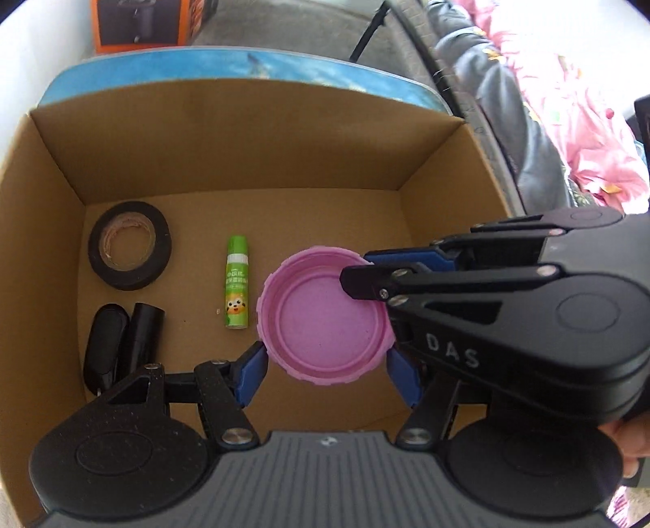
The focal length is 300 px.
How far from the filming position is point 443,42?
0.498m

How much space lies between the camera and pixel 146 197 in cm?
20.8

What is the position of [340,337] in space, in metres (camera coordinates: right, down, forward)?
(0.006, 0.027, 0.139)

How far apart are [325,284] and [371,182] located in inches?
6.65

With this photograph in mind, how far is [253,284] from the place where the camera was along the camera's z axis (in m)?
0.221

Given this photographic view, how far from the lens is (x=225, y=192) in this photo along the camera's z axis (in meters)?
0.234

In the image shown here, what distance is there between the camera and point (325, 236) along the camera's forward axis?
25.5 centimetres

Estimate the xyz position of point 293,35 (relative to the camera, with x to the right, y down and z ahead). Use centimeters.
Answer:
(-15.2, -109.0, 103.3)

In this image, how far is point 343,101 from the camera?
0.576ft

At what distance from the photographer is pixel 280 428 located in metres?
0.196

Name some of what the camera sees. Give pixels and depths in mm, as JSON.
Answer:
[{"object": "black tape roll", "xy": [162, 247], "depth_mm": 188}, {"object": "green glue stick", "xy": [237, 284], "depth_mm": 202}, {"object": "open cardboard box", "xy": [243, 134], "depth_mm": 185}, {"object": "pink round lid", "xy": [325, 317], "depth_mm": 141}]

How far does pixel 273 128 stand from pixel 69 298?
188mm

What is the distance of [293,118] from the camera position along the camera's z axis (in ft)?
0.598

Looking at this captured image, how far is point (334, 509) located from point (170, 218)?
0.747ft

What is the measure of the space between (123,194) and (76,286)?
8.3 cm

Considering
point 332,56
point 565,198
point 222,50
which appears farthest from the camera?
point 332,56

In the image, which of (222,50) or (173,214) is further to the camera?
(222,50)
